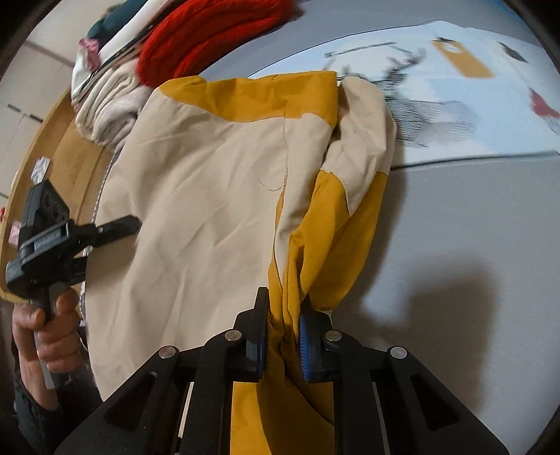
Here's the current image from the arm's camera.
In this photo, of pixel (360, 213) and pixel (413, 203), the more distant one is pixel (413, 203).
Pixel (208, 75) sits 49.4cm from the camera.
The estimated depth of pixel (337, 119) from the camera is 12.4cm.
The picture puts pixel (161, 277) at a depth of 13.5cm.
